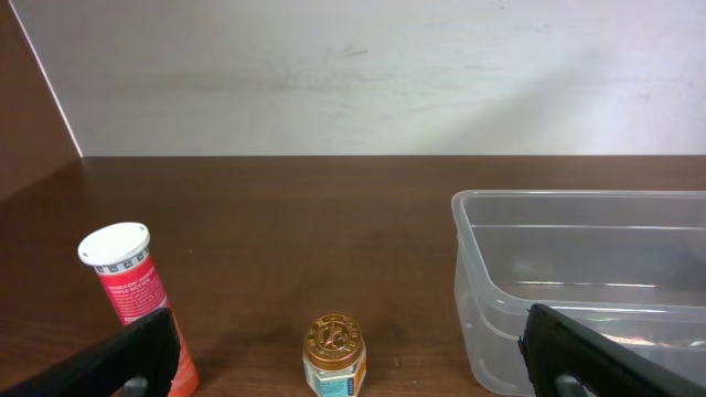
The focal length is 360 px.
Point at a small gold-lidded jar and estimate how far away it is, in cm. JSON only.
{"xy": [334, 345], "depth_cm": 23.8}
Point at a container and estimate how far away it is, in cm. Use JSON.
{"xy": [591, 253], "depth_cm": 31.5}
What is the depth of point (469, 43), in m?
0.546
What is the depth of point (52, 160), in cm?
63.6
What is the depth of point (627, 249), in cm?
31.0
